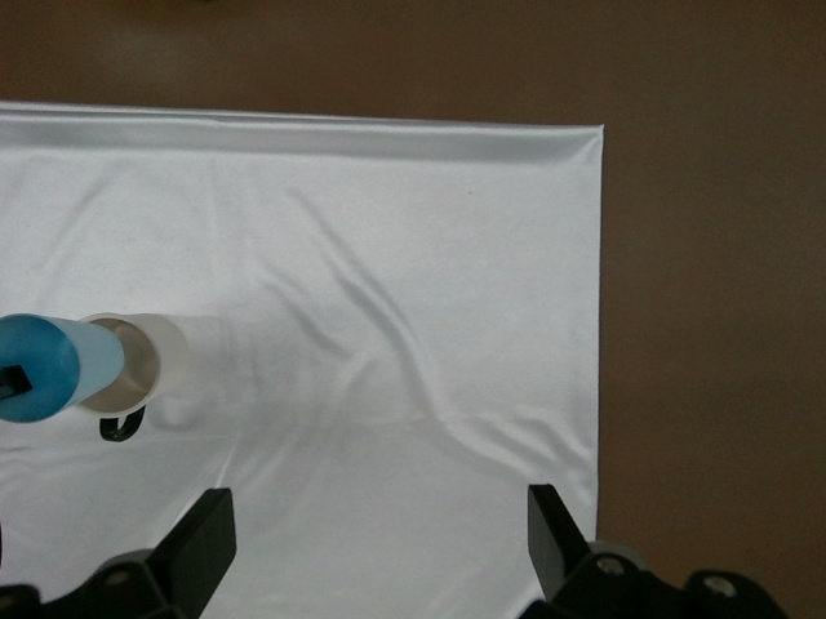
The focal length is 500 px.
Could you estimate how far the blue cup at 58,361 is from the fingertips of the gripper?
25.4cm.
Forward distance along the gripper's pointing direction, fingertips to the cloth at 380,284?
39.2cm.
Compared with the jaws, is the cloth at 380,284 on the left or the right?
Left.
